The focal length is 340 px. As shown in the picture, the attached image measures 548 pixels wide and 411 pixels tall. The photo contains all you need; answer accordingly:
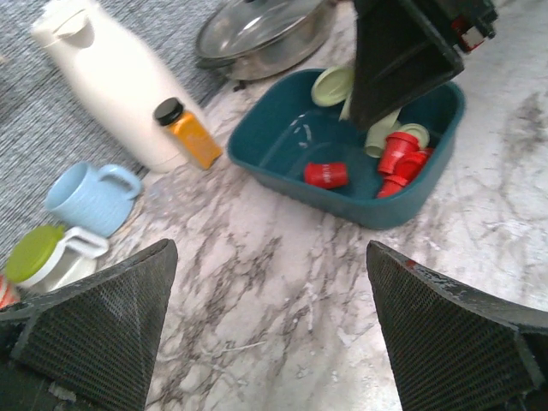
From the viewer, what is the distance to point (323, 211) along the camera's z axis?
1.230 feet

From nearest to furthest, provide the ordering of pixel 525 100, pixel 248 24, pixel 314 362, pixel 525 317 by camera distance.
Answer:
1. pixel 525 317
2. pixel 314 362
3. pixel 525 100
4. pixel 248 24

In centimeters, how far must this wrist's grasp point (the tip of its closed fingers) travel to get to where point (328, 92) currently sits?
16.1

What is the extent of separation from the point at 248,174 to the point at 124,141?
0.201 m

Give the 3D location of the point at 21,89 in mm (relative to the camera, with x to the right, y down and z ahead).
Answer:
(-370, -172, 488)

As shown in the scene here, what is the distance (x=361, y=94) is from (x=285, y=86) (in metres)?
0.239

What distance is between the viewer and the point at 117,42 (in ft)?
1.393

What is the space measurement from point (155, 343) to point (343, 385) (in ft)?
0.646

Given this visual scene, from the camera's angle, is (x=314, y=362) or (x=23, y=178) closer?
(x=314, y=362)

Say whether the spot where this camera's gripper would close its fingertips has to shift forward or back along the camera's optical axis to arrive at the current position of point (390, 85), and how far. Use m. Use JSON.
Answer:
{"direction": "forward", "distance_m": 0.063}

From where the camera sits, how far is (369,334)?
28.1 cm

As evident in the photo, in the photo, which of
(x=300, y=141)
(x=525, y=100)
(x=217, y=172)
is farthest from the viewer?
(x=217, y=172)

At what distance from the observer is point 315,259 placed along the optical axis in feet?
1.130

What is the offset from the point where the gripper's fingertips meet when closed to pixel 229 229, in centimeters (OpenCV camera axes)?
(-5.0, 1.0, 27.1)

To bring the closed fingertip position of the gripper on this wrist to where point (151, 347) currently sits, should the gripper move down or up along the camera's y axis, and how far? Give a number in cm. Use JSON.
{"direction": "down", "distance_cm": 3.4}

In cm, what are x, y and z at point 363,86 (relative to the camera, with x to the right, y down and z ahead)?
(5.9, -8.0, 22.1)

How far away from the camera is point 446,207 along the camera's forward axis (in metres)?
0.316

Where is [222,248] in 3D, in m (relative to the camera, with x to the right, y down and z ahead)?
(-0.062, 0.051, 0.407)

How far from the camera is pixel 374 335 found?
0.279 m

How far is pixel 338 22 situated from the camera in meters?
0.594

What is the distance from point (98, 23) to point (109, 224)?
0.880 feet

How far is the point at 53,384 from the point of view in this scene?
70mm

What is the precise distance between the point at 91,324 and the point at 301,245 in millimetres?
289

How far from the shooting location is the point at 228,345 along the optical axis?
33.1cm

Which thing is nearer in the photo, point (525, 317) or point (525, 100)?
point (525, 317)

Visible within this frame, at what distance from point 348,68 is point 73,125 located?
490 mm

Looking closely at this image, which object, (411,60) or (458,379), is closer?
(458,379)
